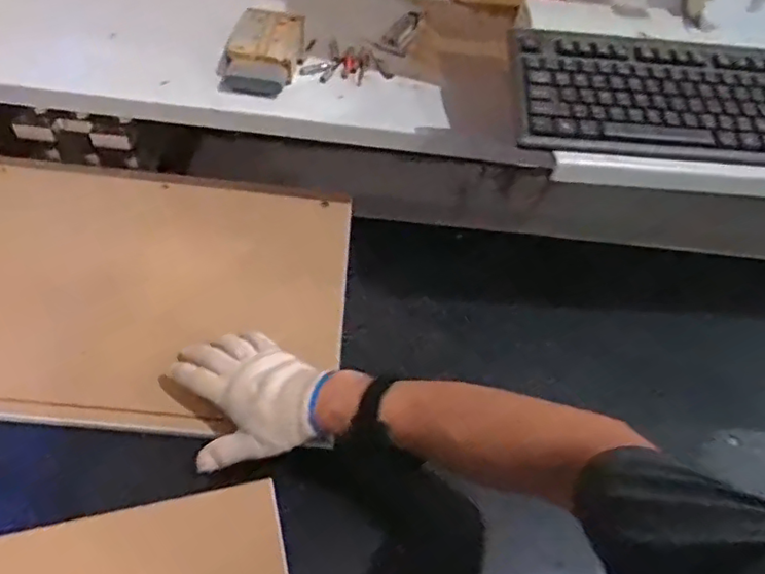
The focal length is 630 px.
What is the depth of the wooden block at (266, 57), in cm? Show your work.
Edges: (261, 8), (261, 96)
Real size ≈ 11.3 cm
Apparent size = 96 - 8 = 88 px
Depth = focal length * real size / apparent size = 630 * 11.3 / 88 = 80.9 cm
